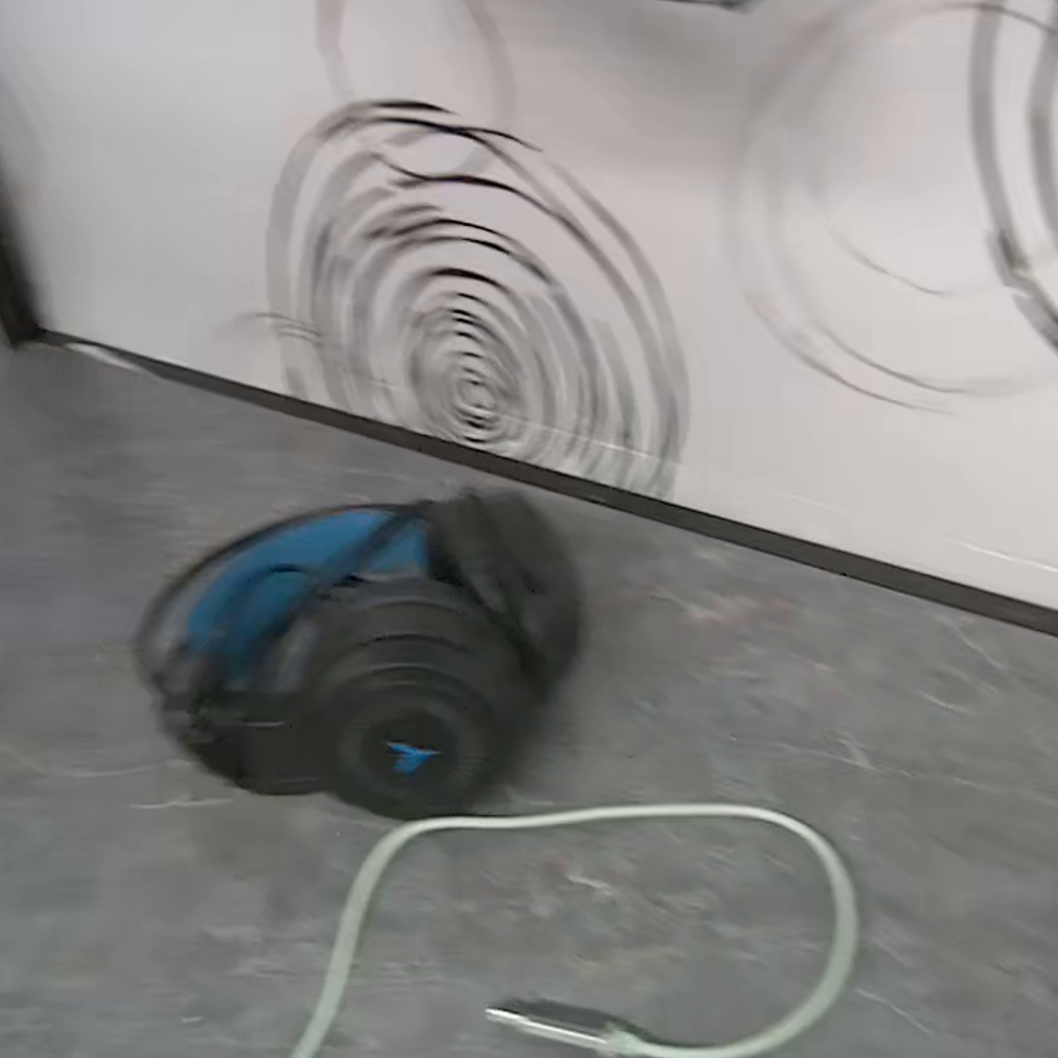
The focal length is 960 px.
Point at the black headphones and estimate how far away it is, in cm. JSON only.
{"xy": [369, 665], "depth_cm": 38.1}
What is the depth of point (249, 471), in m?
0.633
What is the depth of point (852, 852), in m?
0.418
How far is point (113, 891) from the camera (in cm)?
41.8
